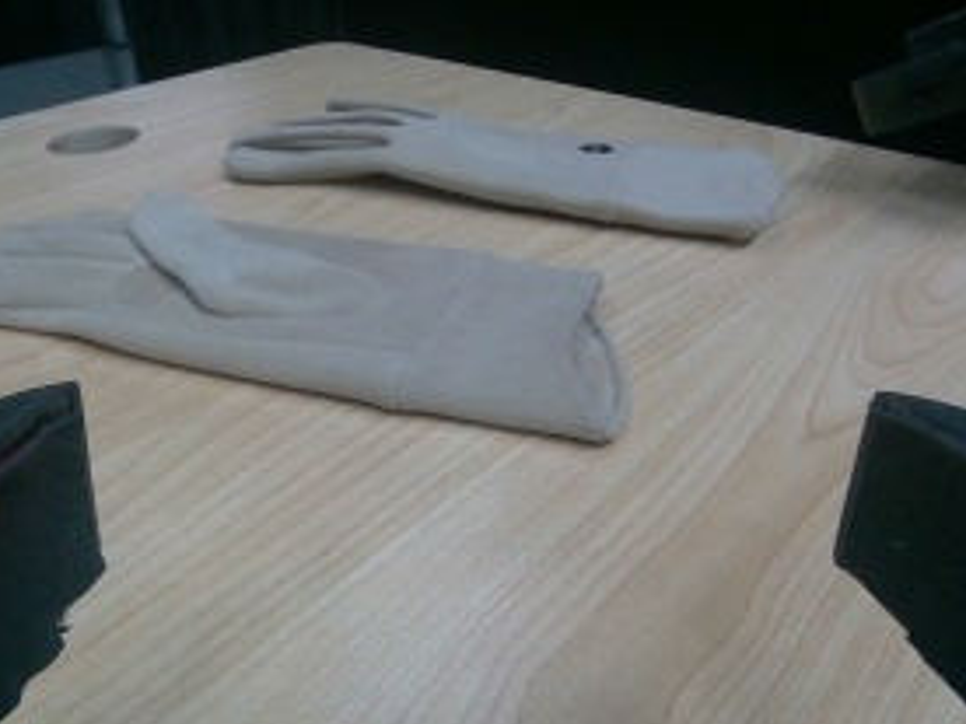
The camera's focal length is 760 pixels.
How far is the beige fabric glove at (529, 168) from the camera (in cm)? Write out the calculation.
True size: about 24.3 cm
Edges: (239, 133), (774, 198)
Size in pixels = sqrt((774 - 239)^2 + (198 - 133)^2) = 539 px
Distance = focal length * true size / size in pixels = 760 * 24.3 / 539 = 34.3 cm
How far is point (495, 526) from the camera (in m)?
0.178
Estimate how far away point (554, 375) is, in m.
0.224
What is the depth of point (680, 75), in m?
0.520
